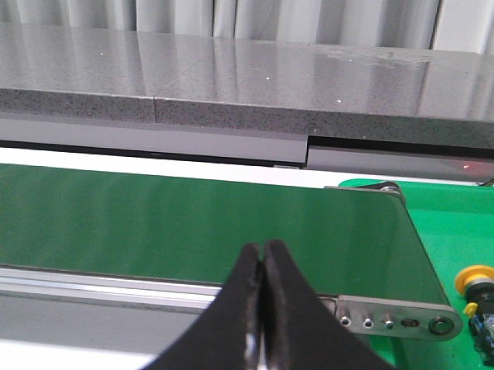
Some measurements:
[INFO] jaw tip to the green conveyor belt distance: 233 millimeters
[INFO] the button separation from fingertips: 286 millimeters
